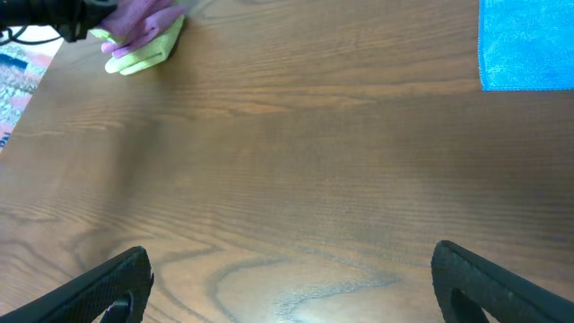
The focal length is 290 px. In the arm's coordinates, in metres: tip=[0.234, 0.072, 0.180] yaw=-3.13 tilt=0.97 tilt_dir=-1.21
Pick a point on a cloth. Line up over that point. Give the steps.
Cloth: pixel (525, 26)
Spot straight below the gripper: (382, 290)
Gap right in the picture ≈ 0.164 m
Gap up in the picture ≈ 0.225 m
Picture right, in the arm's axes = (cos(yaw), sin(yaw)) = (cos(-3.13), sin(-3.13)) = (-1.000, -0.012)
Picture up, in the arm's axes = (-sin(yaw), cos(yaw)) = (0.012, -1.000)
Move = gap right × picture right + gap up × picture up = 0.164 × (-1.000, -0.012) + 0.225 × (0.012, -1.000) = (-0.161, -0.227) m
New position = tip + move = (0.234, 0.072) + (-0.161, -0.227) = (0.073, -0.155) m
Distance to move = √((-0.161)² + (-0.227)²) = 0.278 m
Lined up to begin with (within 0.02 m)? 0.278 ≥ 0.02, so no
